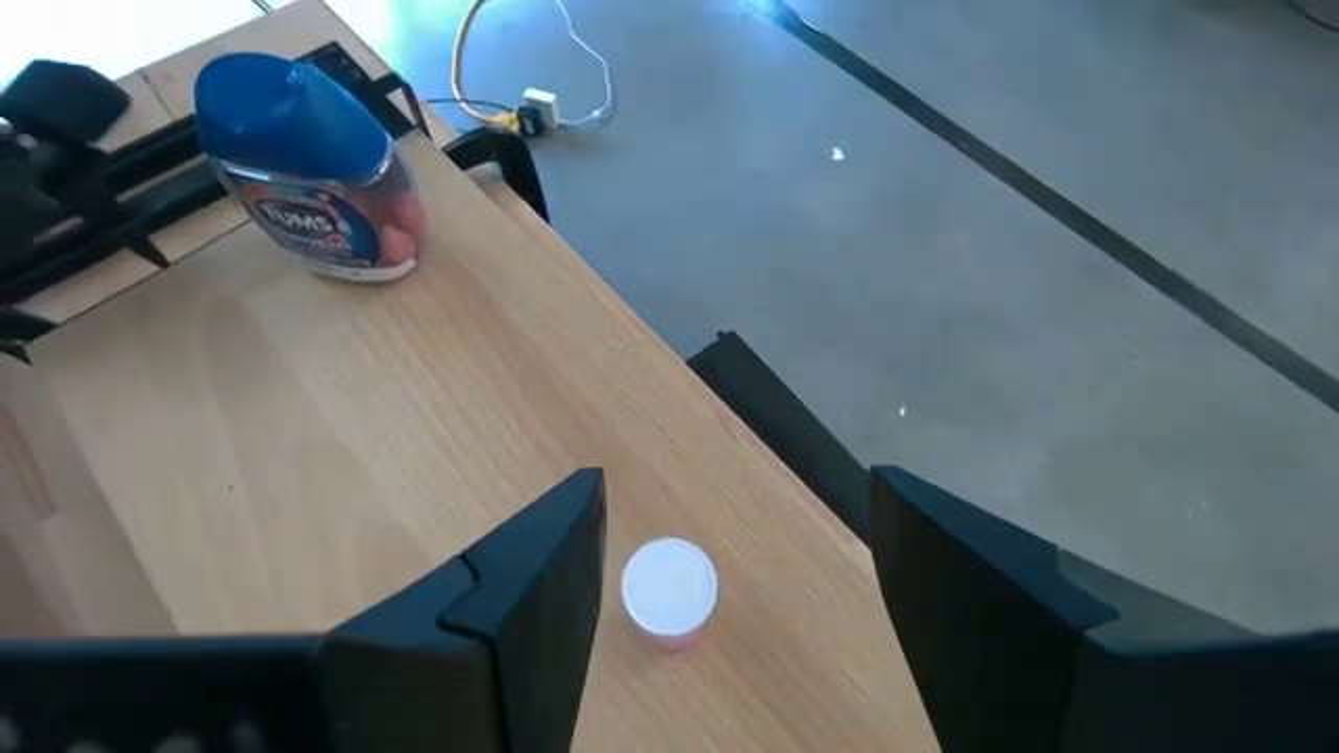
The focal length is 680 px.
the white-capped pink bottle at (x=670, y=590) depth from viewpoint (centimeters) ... 18.5
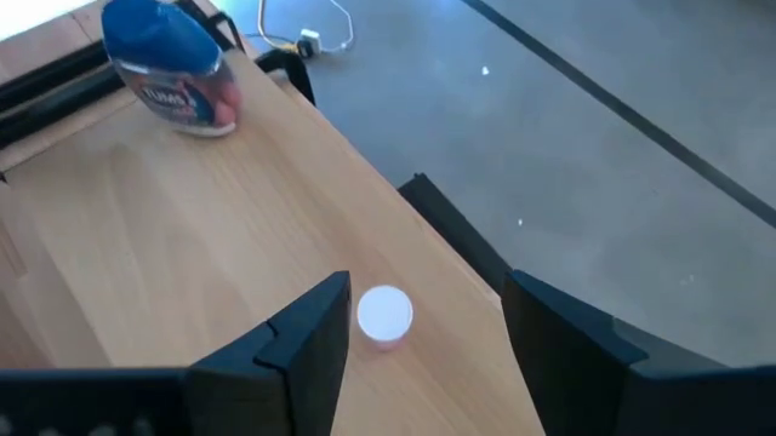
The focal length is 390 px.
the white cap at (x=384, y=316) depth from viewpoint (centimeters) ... 18.3
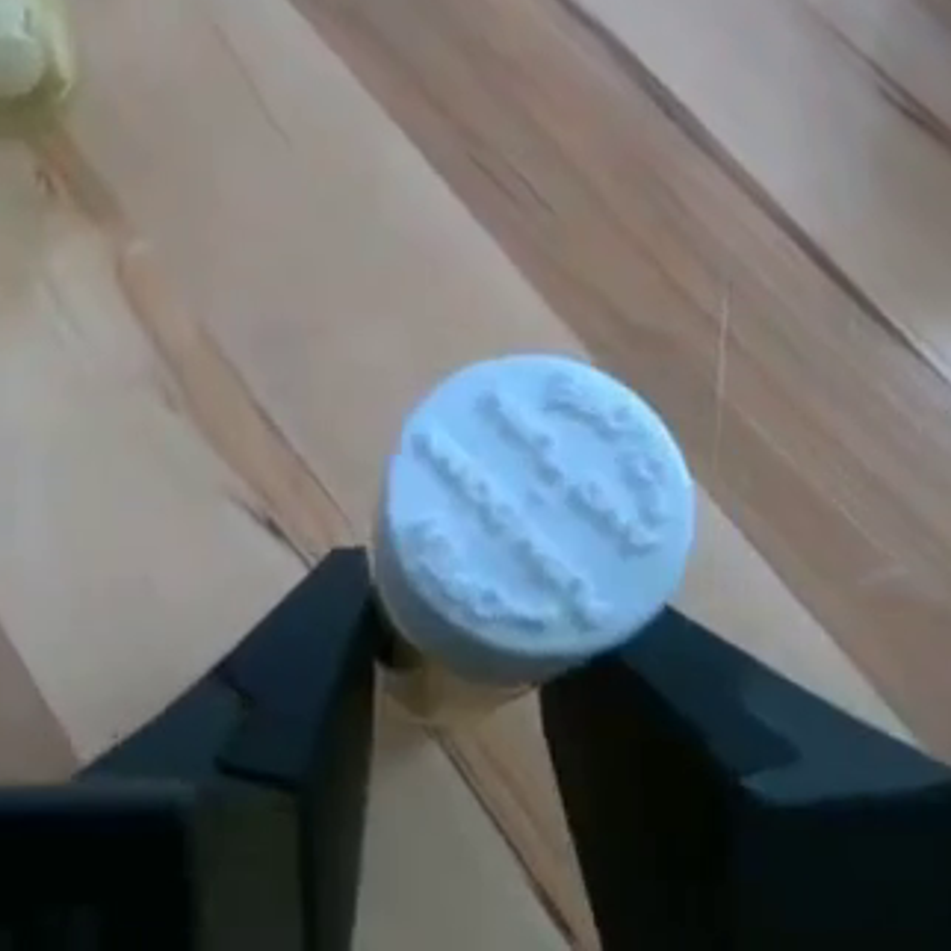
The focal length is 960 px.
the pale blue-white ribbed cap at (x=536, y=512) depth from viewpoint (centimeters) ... 6.9
